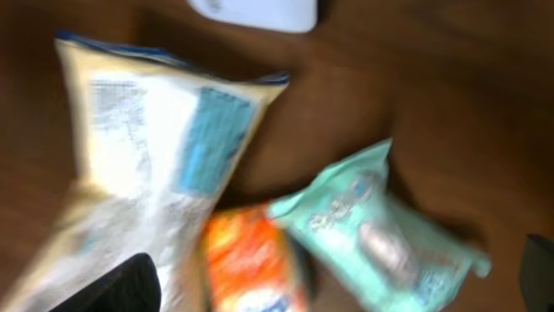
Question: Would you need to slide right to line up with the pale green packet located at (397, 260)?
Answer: yes

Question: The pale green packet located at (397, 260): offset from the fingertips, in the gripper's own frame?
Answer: 3.9 centimetres to the right, 9.3 centimetres down and 11.1 centimetres forward

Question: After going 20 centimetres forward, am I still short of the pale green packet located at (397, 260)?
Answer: no

